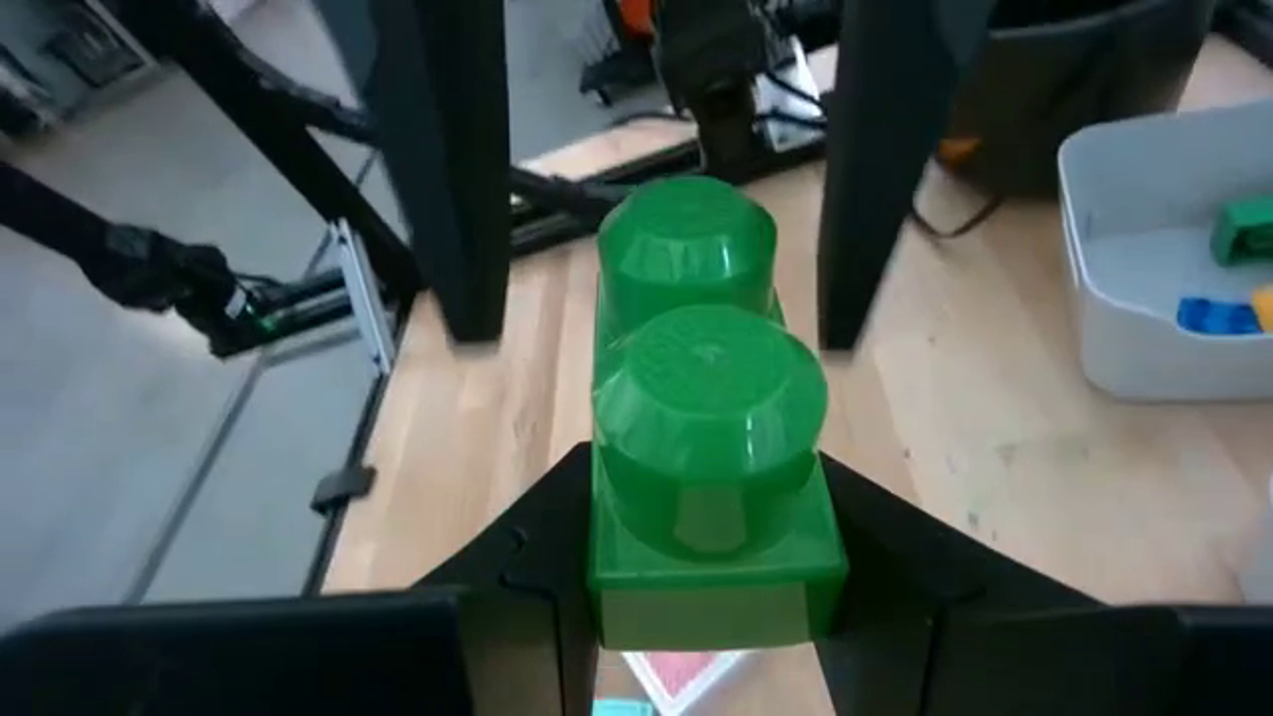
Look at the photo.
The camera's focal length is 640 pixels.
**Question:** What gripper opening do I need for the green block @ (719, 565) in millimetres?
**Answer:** Somewhere near 25 mm.

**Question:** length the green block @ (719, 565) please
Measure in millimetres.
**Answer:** Probably 64 mm.

